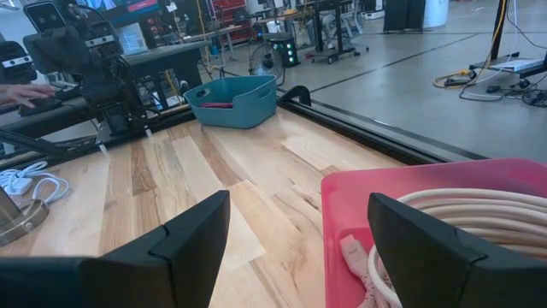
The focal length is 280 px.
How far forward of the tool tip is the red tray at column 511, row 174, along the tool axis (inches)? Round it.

~5 in

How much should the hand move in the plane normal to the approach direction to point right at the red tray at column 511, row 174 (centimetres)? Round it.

right by 20 cm, down by 5 cm

